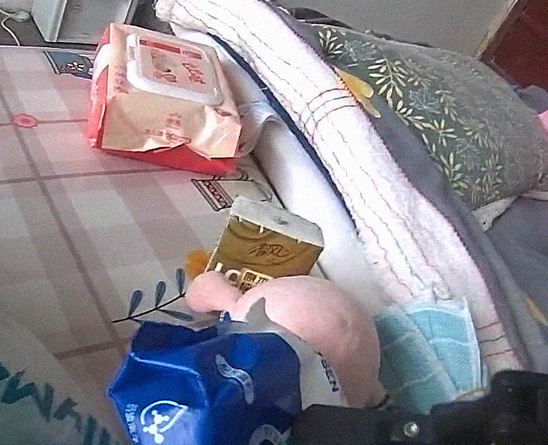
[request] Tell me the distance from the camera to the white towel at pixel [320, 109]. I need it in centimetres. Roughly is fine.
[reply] 47 centimeters
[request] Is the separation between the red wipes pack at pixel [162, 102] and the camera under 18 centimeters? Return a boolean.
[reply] False
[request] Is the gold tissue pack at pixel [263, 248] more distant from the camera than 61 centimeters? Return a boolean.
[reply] False
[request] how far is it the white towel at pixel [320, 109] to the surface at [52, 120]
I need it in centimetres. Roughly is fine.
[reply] 22 centimeters
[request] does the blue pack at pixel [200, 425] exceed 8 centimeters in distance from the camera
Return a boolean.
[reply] True
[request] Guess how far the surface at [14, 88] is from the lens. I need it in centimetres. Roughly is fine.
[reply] 43 centimeters
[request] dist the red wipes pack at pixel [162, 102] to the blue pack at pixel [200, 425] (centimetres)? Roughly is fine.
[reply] 31 centimeters
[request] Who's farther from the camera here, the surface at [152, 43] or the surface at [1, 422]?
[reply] The surface at [152, 43]
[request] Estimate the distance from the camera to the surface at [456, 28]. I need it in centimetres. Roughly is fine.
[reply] 258 centimeters
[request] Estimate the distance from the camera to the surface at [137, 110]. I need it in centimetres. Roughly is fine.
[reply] 39 centimeters
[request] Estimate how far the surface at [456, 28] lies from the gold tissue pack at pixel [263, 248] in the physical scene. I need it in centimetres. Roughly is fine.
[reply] 263 centimeters
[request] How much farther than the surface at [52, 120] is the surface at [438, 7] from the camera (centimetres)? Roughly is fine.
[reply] 202 centimeters
